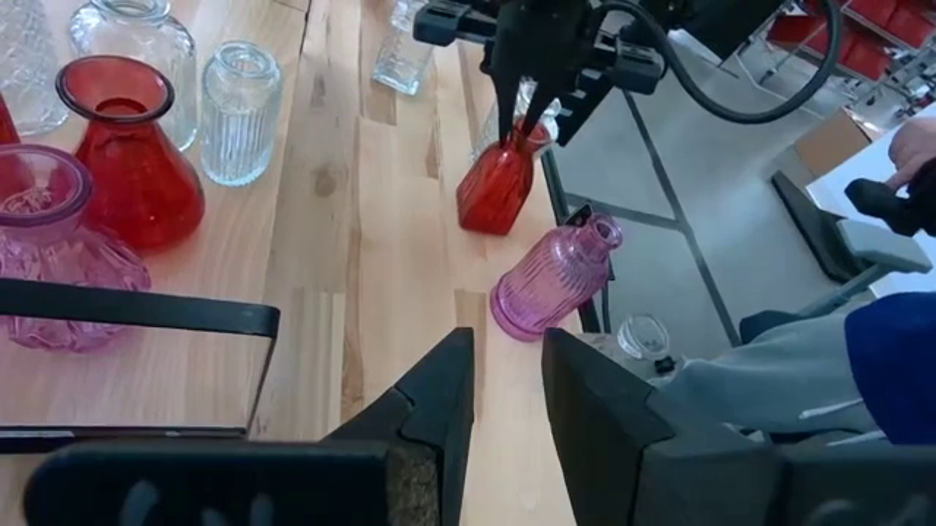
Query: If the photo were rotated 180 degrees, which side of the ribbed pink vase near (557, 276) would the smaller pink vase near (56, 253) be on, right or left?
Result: right
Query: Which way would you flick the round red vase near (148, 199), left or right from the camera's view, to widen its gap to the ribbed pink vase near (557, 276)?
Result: left
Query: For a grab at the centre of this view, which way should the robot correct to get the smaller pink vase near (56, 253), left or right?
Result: left
